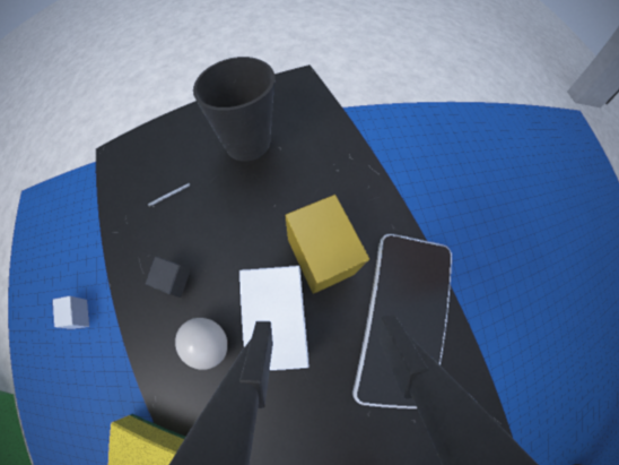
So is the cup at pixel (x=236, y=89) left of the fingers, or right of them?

Left

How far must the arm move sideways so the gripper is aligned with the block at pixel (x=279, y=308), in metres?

Left by 0.025 metres

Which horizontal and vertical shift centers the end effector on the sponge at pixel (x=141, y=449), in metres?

Left by 0.143 metres, down by 0.143 metres

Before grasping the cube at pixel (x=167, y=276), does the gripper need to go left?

Yep

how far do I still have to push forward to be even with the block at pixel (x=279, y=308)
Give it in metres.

0.062 metres

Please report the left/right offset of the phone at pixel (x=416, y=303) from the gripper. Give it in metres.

Right by 0.091 metres

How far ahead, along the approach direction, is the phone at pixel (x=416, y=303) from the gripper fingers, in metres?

0.108 metres

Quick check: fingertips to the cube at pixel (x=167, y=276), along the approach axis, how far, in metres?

0.102 metres

